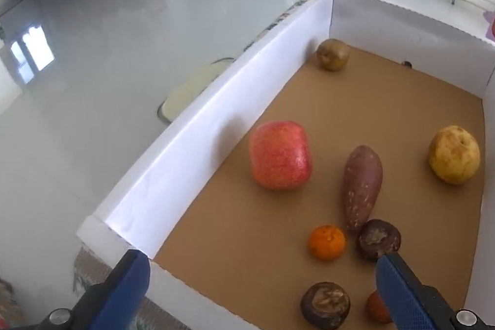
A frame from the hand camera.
Q: Were the wrist camera rolled upside down about its lens axis, would the round bumpy red apple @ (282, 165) show up to the right or left of the sweet potato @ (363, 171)?
A: right
Q: If the camera pans right, will the sweet potato drift toward the middle of the frame?
A: yes
